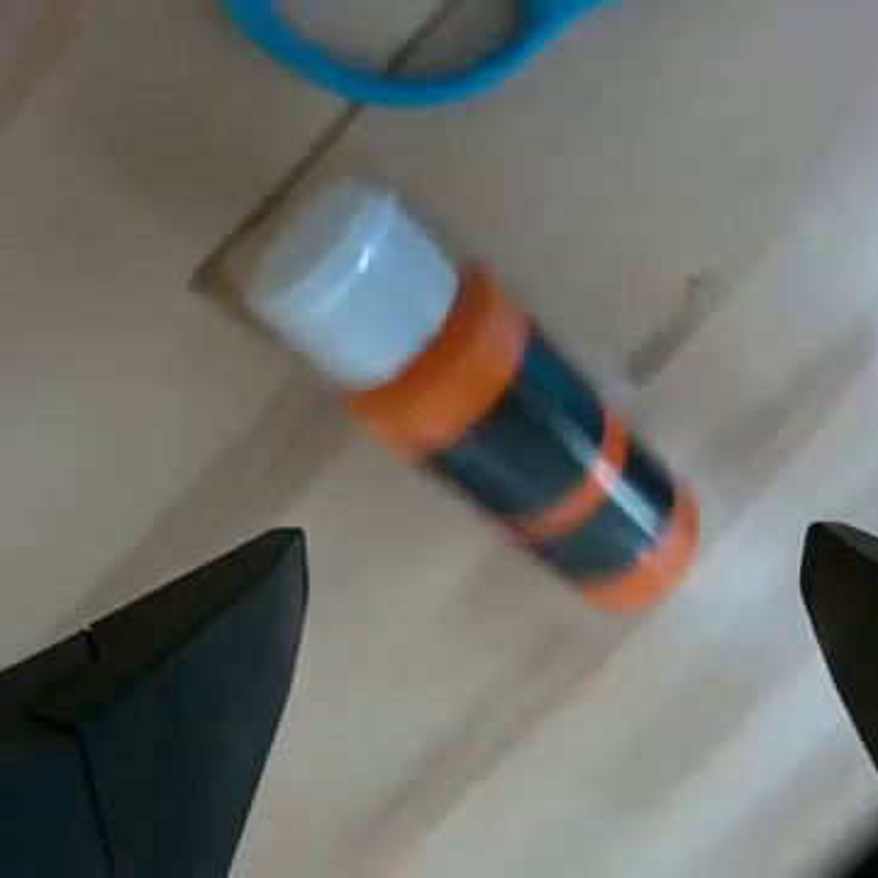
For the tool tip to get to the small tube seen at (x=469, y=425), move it 1.6 cm to the left, 1.1 cm up and 2.7 cm forward.
